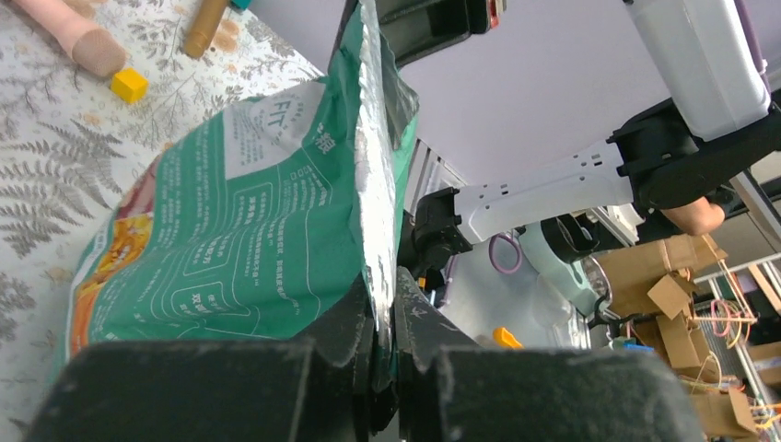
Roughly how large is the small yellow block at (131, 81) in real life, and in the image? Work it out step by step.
True size ~ 3.4 cm
Edge pixels: (119, 96), (139, 73)
Apparent size = sqrt((139 - 119)**2 + (96 - 73)**2) = 30 px
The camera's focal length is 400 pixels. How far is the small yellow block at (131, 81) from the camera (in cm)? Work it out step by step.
Depth = focal length * true size / apparent size = 400 * 3.4 / 30 = 45.3 cm
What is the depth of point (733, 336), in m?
3.338
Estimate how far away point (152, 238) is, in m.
0.234
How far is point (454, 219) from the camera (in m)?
0.497
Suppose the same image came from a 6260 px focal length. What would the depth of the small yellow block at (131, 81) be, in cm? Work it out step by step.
Depth = focal length * true size / apparent size = 6260 * 3.4 / 30 = 709.5 cm
